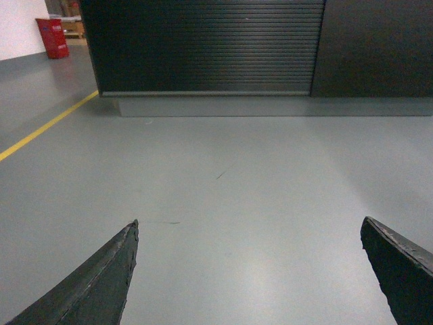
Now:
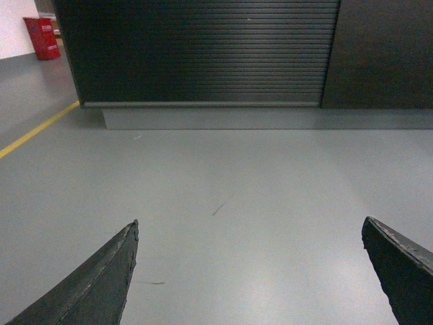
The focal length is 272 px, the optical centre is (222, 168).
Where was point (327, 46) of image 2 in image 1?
[315, 42]
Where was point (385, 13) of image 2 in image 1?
[364, 13]
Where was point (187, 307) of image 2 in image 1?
[197, 240]
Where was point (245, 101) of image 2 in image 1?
[243, 91]
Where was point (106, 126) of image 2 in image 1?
[121, 113]
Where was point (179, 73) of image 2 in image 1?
[186, 66]
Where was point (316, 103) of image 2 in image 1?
[307, 92]
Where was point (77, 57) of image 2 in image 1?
[97, 52]
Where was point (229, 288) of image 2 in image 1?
[230, 228]
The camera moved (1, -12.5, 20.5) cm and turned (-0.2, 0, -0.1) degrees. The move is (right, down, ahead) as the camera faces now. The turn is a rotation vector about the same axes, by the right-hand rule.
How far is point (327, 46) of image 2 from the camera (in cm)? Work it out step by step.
Same point in image 1: (315, 42)
Lens distortion: small
Corrected for the turn = (315, 42) rotated by (0.2, 0, 0.1) degrees = (315, 41)
Disparity in x = 315 - 327 = -12 px
Pixels from centre = 315 - 222 = 93 px
Depth = (focal length * move right - pixels from centre * move ahead) / disparity = (272 * 1 - 93 * 20.5) / (-12) = (272 - 1906.5) / (-12) = -1634.5 / (-12) = 136.2 cm
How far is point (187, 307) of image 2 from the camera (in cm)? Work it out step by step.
Same point in image 1: (197, 240)
Lens distortion: small
Corrected for the turn = (197, 240) rotated by (0.2, 0, 0.1) degrees = (197, 239)
Disparity in y = 239 - 307 = -68 px
Pixels from centre = 239 - 168 = 71 px
Depth = (focal length * move down - pixels from centre * move ahead) / disparity = (272 * (-12.5) - 71 * 20.5) / (-68) = (-3400 - 1455.5) / (-68) = -4855.5 / (-68) = 71.4 cm
